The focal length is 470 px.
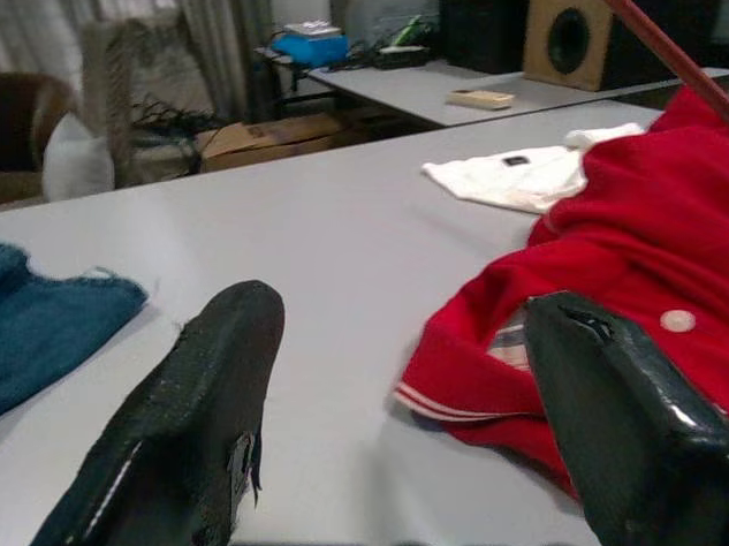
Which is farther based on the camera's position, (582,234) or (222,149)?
(222,149)

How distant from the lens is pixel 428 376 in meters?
0.23

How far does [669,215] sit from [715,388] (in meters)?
0.10

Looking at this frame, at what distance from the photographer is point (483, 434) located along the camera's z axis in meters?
0.22

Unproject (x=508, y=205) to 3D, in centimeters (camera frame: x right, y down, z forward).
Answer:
(14.2, -6.6, 45.9)

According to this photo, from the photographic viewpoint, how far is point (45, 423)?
25.4 cm

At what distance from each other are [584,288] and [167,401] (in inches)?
8.71

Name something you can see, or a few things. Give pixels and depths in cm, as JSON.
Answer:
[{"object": "red shirt", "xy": [616, 251], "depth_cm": 24.0}]

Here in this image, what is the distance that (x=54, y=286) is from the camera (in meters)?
0.33

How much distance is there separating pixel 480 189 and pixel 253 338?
451 mm

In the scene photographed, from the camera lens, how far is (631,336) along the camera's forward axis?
0.234ft

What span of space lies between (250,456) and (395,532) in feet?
0.44

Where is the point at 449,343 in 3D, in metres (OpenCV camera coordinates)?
(0.041, 0.034, 0.225)

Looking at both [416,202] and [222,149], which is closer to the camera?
[416,202]

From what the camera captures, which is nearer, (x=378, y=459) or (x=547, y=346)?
(x=547, y=346)

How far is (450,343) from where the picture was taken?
0.22m

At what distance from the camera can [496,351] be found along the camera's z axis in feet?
0.75

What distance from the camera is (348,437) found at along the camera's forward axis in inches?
9.27
